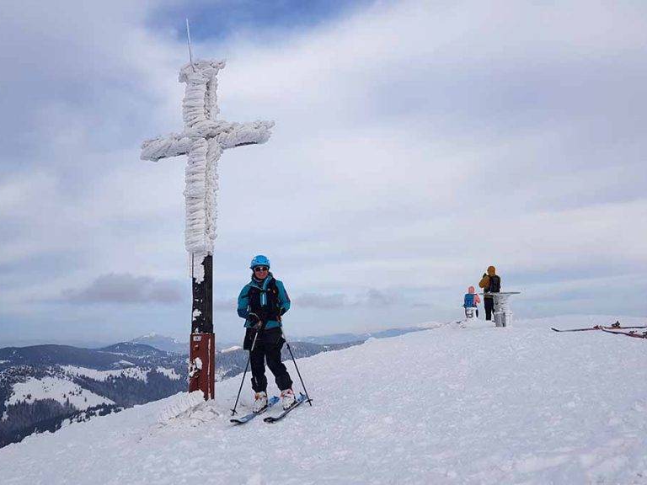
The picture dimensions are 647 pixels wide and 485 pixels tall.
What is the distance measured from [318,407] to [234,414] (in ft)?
5.66

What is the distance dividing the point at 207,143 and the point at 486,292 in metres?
13.4

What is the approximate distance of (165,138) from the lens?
1172 centimetres

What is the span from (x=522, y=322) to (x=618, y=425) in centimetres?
1735

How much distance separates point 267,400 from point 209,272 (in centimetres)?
320

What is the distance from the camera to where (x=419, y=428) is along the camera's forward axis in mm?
6691

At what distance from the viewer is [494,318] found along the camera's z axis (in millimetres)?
20261

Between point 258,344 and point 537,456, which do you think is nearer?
point 537,456

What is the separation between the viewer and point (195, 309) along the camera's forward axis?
10.4 metres

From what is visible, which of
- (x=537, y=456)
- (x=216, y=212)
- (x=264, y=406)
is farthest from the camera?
(x=216, y=212)

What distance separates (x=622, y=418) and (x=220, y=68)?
11.1 m

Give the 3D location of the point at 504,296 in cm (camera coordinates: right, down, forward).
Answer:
(714, 215, 1846)

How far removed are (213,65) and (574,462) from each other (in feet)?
36.8

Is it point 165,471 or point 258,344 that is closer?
point 165,471

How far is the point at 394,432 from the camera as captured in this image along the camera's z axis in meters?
6.72

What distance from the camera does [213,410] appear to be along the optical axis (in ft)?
31.0

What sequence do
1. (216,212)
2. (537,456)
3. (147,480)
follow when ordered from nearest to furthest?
(537,456)
(147,480)
(216,212)

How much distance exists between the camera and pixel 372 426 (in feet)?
23.1

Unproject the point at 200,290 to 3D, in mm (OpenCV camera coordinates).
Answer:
(-2763, 1066, 10463)

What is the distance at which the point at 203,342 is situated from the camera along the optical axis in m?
10.1

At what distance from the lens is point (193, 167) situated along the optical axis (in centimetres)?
1123

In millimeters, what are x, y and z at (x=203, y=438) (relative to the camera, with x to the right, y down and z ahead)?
(-2056, 3339, 7951)

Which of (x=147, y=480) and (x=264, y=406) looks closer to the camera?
(x=147, y=480)
